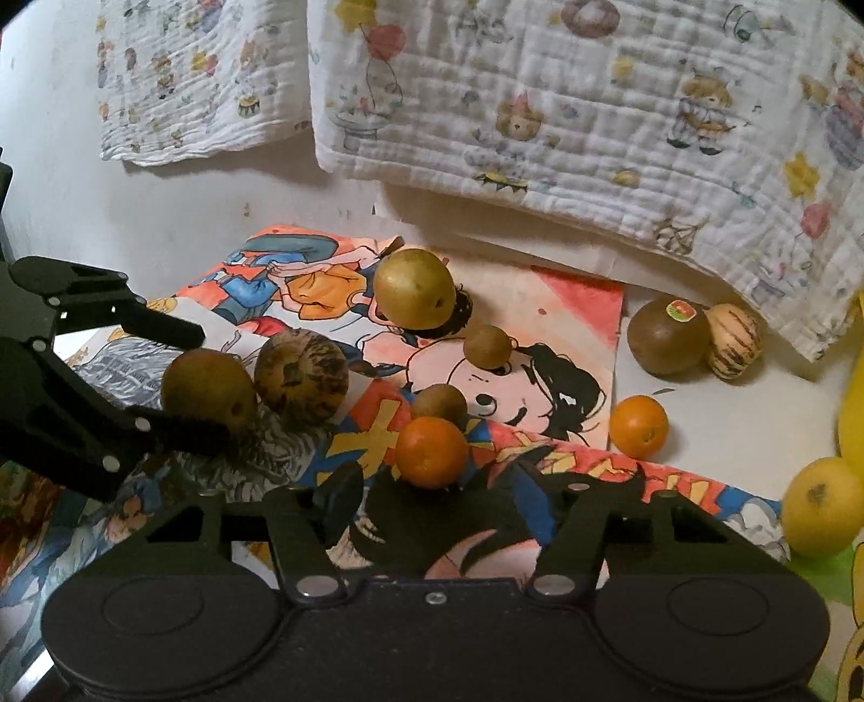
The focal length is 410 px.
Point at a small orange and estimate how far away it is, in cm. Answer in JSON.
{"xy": [430, 444], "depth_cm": 17.4}
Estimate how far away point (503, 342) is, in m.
0.241
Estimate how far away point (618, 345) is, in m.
0.273
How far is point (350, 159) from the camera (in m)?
0.244
